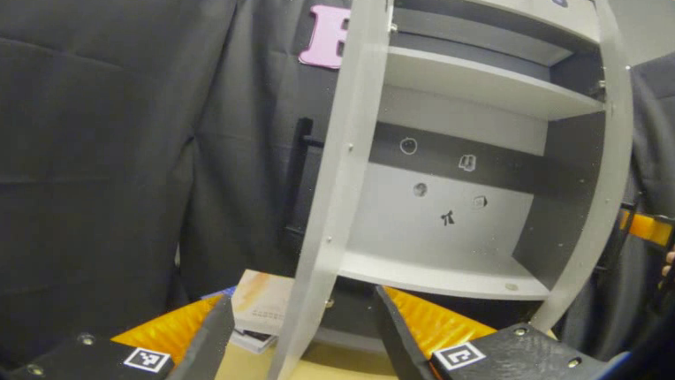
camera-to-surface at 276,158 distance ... 1.003 meters
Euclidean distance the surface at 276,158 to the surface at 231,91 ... 0.351 meters
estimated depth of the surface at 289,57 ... 0.981 meters
